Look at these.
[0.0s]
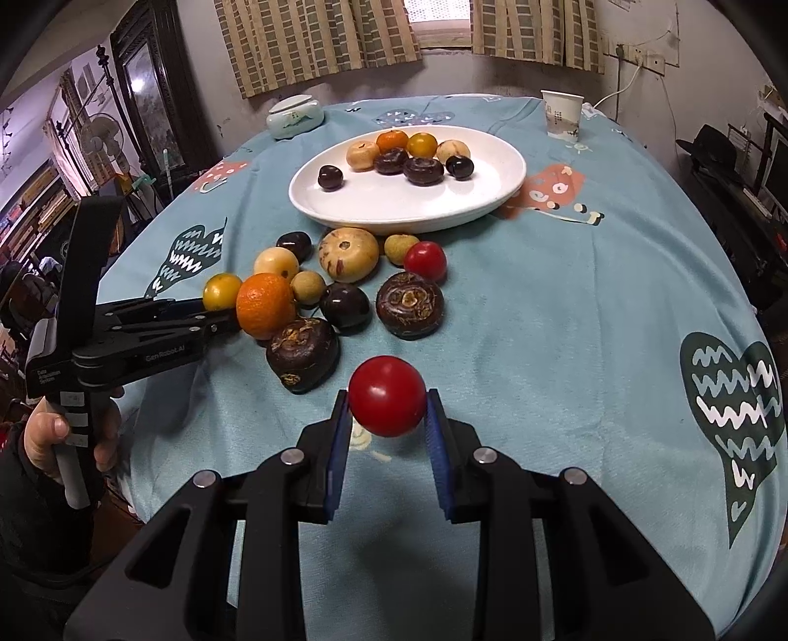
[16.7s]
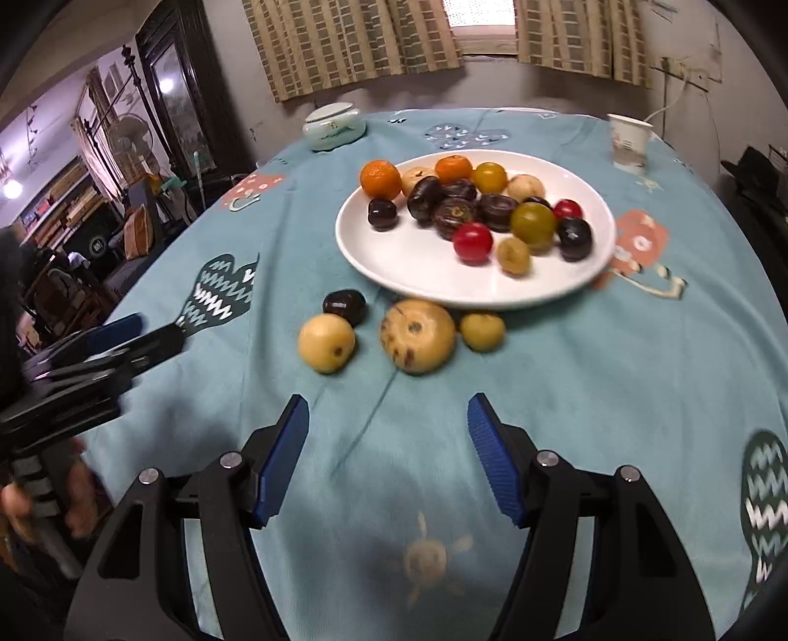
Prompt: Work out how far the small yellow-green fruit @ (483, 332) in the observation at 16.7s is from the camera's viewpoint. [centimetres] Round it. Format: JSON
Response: {"estimate_cm": 18}

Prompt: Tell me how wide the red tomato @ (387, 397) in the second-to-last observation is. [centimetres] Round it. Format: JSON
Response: {"estimate_cm": 3}

